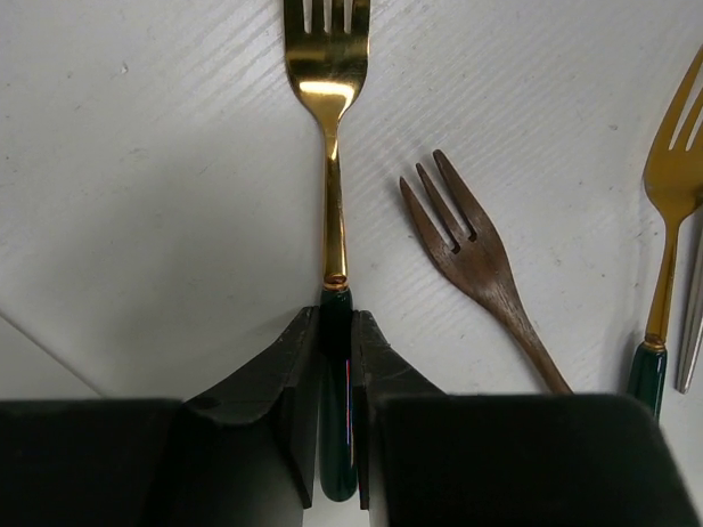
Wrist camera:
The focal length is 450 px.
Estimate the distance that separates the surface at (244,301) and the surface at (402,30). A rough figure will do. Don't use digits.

Ninety-five millimetres

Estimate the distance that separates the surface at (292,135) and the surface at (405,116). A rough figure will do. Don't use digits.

Thirty-five millimetres

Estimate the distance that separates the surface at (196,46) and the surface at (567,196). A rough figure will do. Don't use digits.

One hundred twenty-eight millimetres

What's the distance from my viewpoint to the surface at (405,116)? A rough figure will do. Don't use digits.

One hundred thirty-seven millimetres

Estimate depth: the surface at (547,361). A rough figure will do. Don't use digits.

One hundred sixty-nine millimetres

